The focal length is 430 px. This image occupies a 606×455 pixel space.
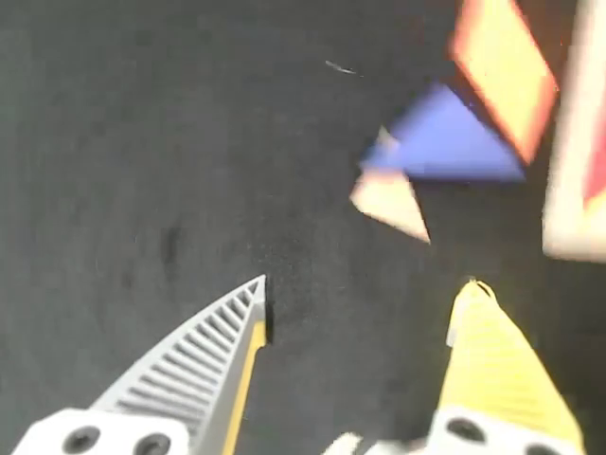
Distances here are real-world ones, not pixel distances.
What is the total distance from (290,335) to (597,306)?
0.467 feet

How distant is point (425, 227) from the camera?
19.5 centimetres

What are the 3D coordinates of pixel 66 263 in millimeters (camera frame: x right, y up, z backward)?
(-119, -18, -217)

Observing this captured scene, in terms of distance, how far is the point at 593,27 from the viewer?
0.567 feet

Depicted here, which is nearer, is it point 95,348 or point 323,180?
point 323,180

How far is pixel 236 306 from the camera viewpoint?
11.1cm

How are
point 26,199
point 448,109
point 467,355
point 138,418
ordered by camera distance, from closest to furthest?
point 138,418 < point 467,355 < point 448,109 < point 26,199

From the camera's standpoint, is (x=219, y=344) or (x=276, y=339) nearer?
(x=219, y=344)

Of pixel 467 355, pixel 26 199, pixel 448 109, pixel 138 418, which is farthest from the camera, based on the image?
pixel 26 199

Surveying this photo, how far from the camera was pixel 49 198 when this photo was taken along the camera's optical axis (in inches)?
8.27

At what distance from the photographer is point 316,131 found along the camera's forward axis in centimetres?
19.2

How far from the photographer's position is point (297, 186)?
0.197 m

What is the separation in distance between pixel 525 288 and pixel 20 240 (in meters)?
0.246

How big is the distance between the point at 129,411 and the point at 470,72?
0.175 metres

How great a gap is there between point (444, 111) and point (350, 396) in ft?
0.471

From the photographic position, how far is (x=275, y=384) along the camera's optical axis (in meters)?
0.219

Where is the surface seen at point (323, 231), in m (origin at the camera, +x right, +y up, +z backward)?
(0.010, -0.002, -0.201)

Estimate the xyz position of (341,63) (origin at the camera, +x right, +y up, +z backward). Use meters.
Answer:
(0.017, 0.071, -0.185)

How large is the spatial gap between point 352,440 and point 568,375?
0.109 meters

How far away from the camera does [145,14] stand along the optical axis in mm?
189

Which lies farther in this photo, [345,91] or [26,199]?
[26,199]

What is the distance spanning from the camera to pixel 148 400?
0.081 meters

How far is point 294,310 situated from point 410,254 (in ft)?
0.203
